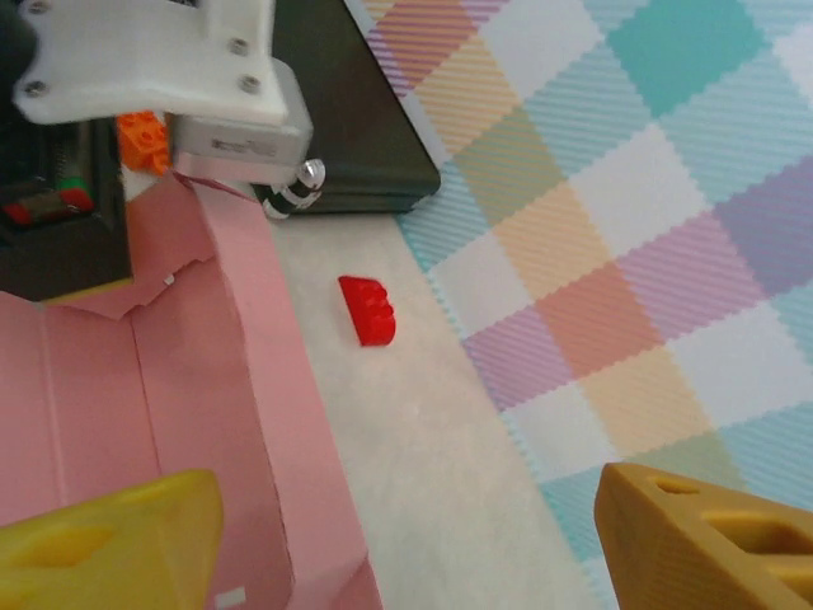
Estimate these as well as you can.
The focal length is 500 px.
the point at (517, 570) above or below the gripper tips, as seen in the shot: below
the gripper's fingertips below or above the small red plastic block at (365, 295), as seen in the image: below
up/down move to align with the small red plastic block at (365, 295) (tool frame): down: 102 mm
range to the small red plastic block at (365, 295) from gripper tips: 325 mm
